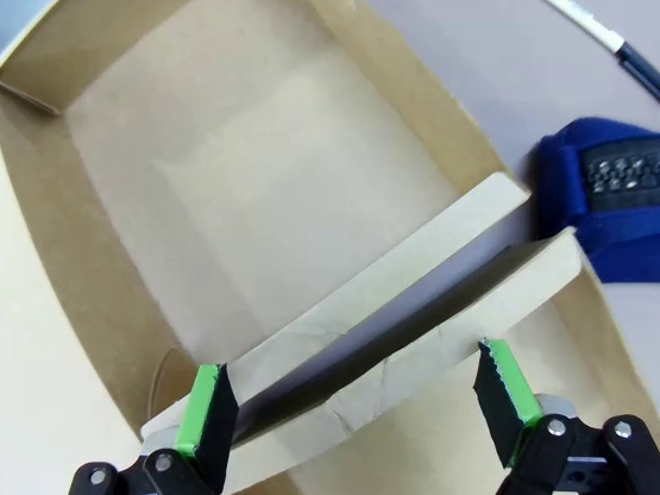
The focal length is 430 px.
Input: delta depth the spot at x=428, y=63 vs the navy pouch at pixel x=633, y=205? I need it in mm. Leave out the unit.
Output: 91
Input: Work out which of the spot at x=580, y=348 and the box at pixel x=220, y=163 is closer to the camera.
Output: spot at x=580, y=348
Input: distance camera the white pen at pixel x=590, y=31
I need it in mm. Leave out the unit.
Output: 232
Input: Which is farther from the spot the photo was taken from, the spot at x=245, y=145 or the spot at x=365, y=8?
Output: spot at x=245, y=145
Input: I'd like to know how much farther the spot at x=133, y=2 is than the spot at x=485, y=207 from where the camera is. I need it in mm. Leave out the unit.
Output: 78
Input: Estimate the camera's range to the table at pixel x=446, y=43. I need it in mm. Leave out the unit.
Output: 245
